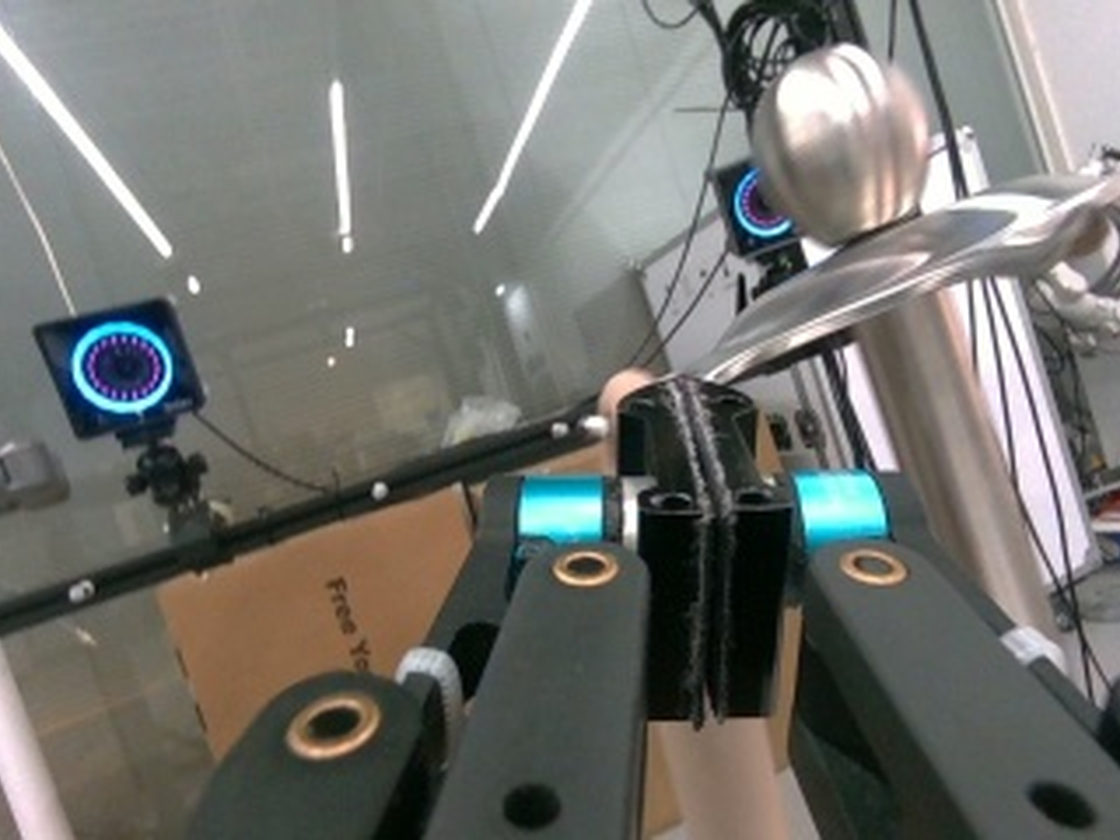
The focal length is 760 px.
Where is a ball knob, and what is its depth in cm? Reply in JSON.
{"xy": [838, 113], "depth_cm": 13.6}
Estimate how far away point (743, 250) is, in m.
1.051
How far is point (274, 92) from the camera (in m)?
2.478
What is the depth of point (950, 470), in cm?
14.2
